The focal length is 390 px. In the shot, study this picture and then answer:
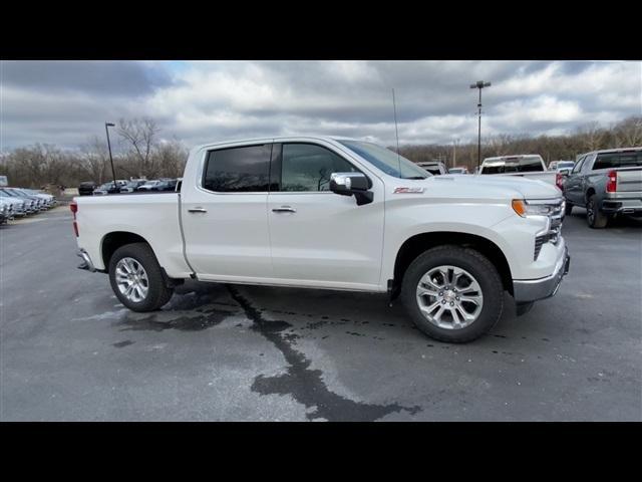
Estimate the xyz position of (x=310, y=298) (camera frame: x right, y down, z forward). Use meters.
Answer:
(-0.14, 0.75, 5.05)

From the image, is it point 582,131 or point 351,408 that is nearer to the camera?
point 351,408

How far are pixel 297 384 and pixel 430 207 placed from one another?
6.09ft

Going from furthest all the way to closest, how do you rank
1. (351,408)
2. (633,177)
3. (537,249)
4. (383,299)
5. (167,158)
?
(167,158), (633,177), (383,299), (537,249), (351,408)

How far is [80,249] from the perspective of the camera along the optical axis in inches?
200

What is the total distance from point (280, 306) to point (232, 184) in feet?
5.27

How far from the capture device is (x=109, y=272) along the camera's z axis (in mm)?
4895

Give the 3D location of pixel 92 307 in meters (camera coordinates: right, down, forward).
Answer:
(-3.06, 0.89, 5.23)

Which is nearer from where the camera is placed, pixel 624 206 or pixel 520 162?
pixel 624 206

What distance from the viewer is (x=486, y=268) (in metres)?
3.37

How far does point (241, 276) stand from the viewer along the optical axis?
14.1 feet

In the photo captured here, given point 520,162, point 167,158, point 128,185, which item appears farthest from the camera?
point 167,158

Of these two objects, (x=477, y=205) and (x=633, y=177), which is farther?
(x=633, y=177)

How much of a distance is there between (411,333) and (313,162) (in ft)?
6.46

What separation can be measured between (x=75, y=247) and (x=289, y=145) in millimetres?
9028

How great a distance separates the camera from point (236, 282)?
14.3ft

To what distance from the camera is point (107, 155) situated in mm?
69375

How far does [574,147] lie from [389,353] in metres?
76.2

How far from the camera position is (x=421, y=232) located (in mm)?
3465

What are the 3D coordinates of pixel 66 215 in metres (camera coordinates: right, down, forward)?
(-15.25, -1.53, 23.41)

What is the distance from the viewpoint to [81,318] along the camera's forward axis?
483cm

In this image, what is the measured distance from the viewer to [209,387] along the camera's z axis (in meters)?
3.06

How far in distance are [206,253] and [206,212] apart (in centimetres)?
46
